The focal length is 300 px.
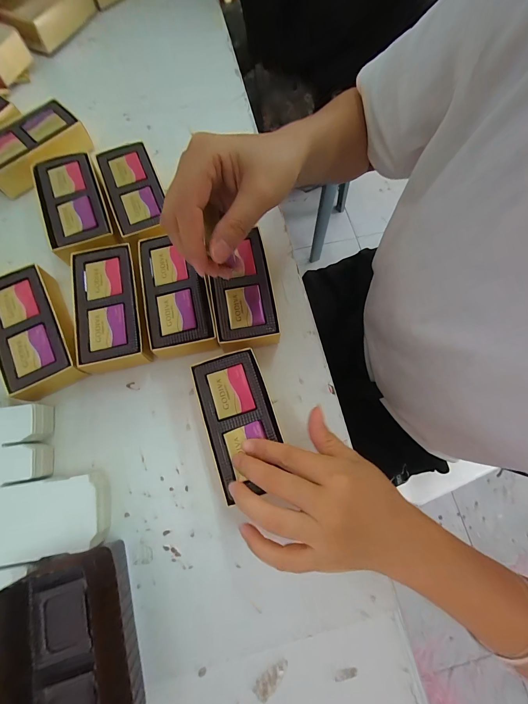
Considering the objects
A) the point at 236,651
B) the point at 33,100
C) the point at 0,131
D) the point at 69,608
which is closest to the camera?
the point at 69,608

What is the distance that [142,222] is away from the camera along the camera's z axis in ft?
0.957

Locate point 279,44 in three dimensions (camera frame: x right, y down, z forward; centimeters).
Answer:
(2.7, -55.9, 53.8)

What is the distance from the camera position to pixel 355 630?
0.224 metres

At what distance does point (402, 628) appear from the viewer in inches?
8.85

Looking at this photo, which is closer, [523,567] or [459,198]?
[459,198]

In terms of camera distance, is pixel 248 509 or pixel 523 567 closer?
pixel 248 509

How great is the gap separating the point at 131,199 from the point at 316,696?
446mm

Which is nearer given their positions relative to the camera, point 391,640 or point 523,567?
point 391,640

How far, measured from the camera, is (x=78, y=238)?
0.285m

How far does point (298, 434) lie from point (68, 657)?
0.681 feet

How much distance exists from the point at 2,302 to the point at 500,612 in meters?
0.451

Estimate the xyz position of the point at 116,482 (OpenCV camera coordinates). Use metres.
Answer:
(-0.124, 0.110, 0.250)

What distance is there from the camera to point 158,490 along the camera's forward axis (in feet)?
0.819

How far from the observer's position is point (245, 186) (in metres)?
0.182

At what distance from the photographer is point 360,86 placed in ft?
0.947

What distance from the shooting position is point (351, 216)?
46.51 inches

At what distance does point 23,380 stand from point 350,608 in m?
0.319

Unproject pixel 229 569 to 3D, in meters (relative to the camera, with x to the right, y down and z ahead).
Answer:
(-0.027, 0.172, 0.234)

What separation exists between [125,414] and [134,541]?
4.04 inches

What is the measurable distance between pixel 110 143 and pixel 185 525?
0.455m

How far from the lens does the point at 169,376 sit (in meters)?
0.277

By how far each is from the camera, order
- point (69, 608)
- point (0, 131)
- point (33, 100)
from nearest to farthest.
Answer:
point (69, 608)
point (0, 131)
point (33, 100)
